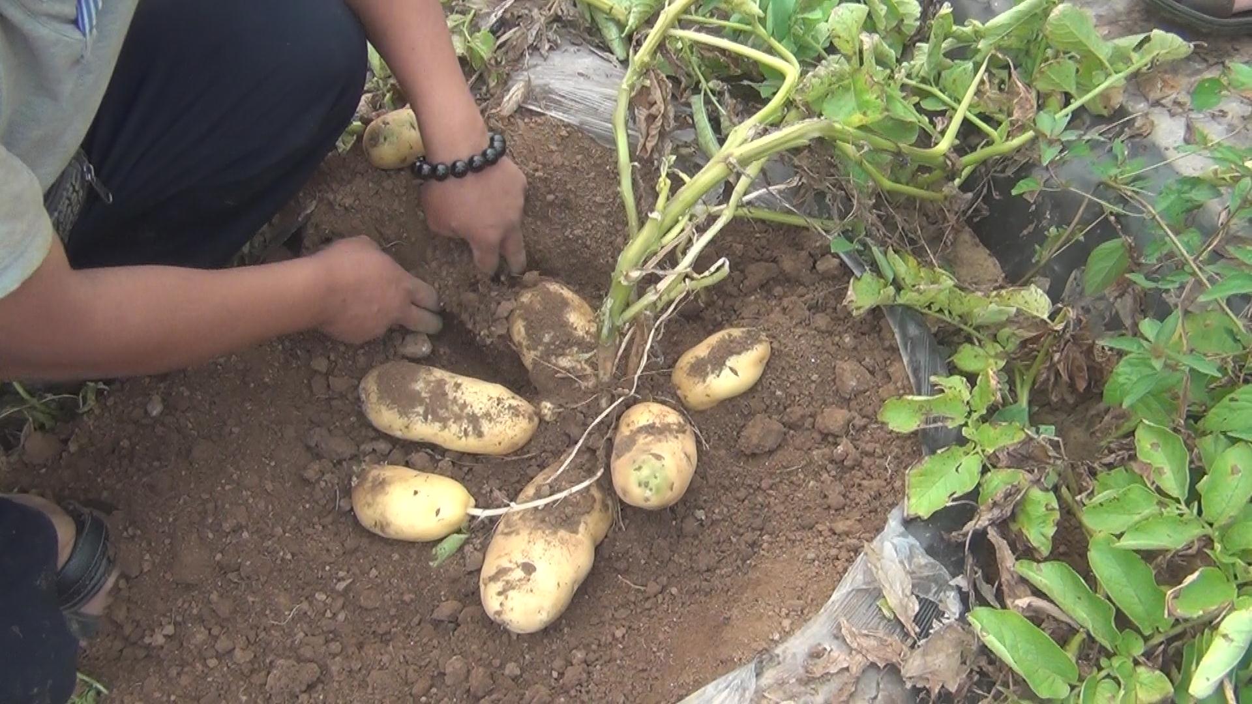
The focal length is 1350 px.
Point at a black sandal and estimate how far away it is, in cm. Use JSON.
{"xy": [85, 569], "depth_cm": 95.6}
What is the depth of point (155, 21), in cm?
95.7
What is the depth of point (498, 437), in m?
0.981
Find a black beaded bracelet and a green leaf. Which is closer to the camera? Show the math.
Black beaded bracelet: pixel (463, 164), depth ≈ 101.3 cm
Green leaf: pixel (1026, 650), depth ≈ 84.3 cm
Depths: 84.3 < 101.3
Closer to the camera: green leaf
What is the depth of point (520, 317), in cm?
102.1
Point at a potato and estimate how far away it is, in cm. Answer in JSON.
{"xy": [544, 549], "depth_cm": 91.6}
